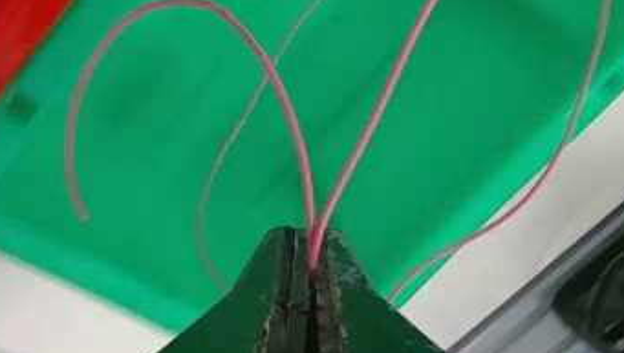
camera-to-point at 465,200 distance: 21.5 cm
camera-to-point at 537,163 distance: 21.1 cm
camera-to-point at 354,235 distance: 23.7 cm
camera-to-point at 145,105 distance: 25.5 cm
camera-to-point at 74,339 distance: 31.2 cm
